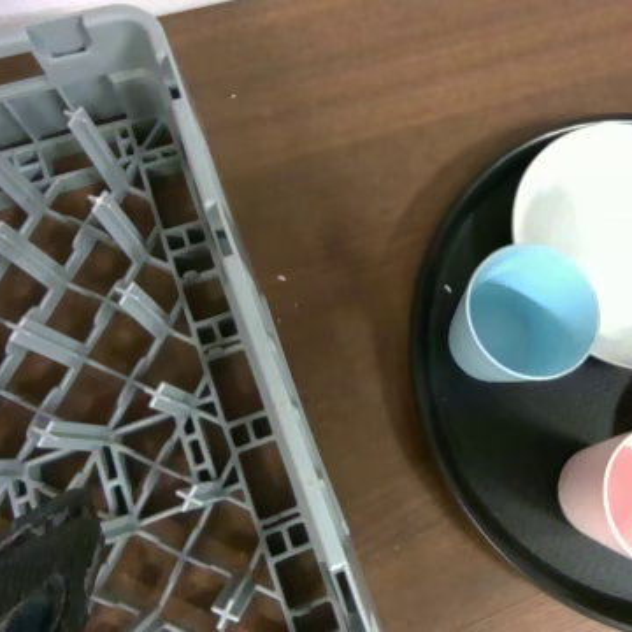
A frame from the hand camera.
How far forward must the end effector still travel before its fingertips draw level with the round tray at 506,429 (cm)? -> 23.8 centimetres
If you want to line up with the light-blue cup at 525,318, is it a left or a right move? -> Right
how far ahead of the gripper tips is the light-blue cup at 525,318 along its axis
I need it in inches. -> 10.2 inches
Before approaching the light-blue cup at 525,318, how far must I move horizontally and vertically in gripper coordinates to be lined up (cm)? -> Right: 9.4 centimetres, down: 9.1 centimetres
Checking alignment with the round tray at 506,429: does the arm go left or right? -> Right
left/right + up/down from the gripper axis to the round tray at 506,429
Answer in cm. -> Right: 8.4 centimetres, down: 16.2 centimetres
